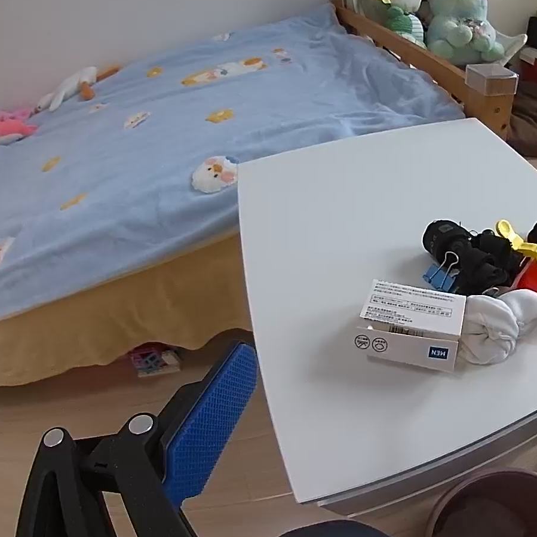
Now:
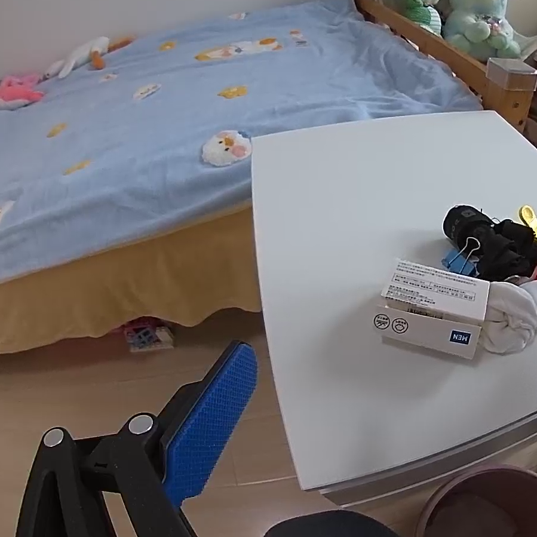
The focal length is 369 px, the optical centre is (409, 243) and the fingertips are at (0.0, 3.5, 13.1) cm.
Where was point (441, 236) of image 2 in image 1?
[422, 251]
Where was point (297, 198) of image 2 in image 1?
[281, 223]
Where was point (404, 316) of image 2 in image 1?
[383, 335]
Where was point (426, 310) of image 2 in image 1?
[405, 329]
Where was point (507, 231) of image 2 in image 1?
[484, 244]
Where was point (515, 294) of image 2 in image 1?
[493, 306]
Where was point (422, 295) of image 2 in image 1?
[399, 315]
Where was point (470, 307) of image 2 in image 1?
[446, 323]
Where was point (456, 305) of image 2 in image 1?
[433, 322]
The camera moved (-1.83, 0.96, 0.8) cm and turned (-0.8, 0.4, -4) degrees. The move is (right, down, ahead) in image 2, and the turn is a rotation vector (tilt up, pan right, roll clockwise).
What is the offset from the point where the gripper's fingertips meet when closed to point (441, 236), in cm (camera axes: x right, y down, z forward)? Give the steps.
Match in image 1: (422, 251)
Lens distortion: small
Corrected for the turn = (422, 251) rotated by (0.8, -0.4, 4) degrees = (419, 247)
Shift in x = 419 − 441 = -22 px
Pixels from centre = 419 − 409 = 10 px
Depth = (focal length × move right − pixels from centre × move ahead) ÷ shift = (369 × (-1.83) − 10 × 0.8) ÷ (-22) = (-675.27 − 8) ÷ (-22) = -683.27 ÷ (-22) = 31.1 cm
Right of the camera = (x − centre x) × depth ÷ focal length = (441 − 409) × 31.1 ÷ 369 = 2.7 cm
Down from the camera = (y − centre y) × depth ÷ focal length = (236 − 243) × 31.1 ÷ 369 = -0.6 cm
Offset = (right, down, depth) − fingertips = (2.7, -0.6, 31.1) − (0.0, 3.5, 13.1) = (2.7, -4.1, 18.0) cm
Between the fingers? no
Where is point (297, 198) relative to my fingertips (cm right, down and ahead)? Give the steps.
Match in image 1: (281, 223)
Lens distortion: small
Corrected for the turn = (281, 223) rotated by (0.8, -0.4, 4) degrees = (280, 209)
Shift in x = 280 − 297 = -17 px
Pixels from centre = 280 − 409 = -129 px
Depth = (focal length × move right − pixels from centre × move ahead) ÷ shift = (369 × (-1.83) − (-129) × 0.8) ÷ (-17) = (-675.27 − (-103.2)) ÷ (-17) = -572.07 ÷ (-17) = 33.7 cm
Right of the camera ≈ -10.7 cm
Down from the camera ≈ -4.3 cm
Offset = (right, down, depth) − fingertips = (-10.7, -4.3, 33.7) − (0.0, 3.5, 13.1) = (-10.7, -7.8, 20.6) cm
Between the fingers? no
